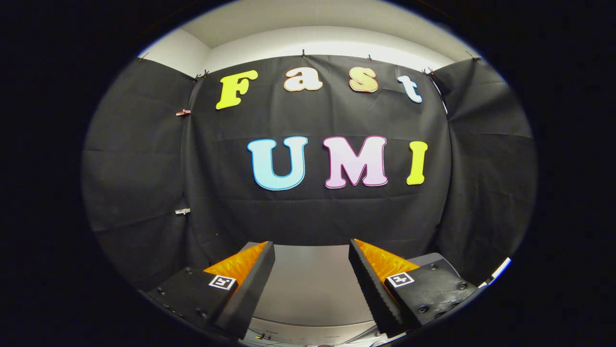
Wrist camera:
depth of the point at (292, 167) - 27.5 in
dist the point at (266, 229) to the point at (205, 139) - 24.5 in
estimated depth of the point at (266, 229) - 28.4 in
